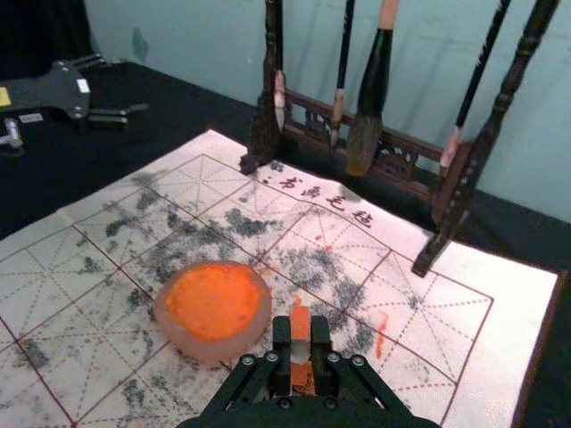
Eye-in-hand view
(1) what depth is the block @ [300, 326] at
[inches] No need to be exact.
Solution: Maybe 6 in.
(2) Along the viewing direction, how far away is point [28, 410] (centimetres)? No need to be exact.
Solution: 26 cm, roughly.
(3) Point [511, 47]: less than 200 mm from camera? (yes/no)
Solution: No
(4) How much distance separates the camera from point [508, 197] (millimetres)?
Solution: It's 420 mm away.
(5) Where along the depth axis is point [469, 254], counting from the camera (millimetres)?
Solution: It's roughly 355 mm from the lens.
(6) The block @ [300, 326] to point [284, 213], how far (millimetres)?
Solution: Straight line: 256 mm.
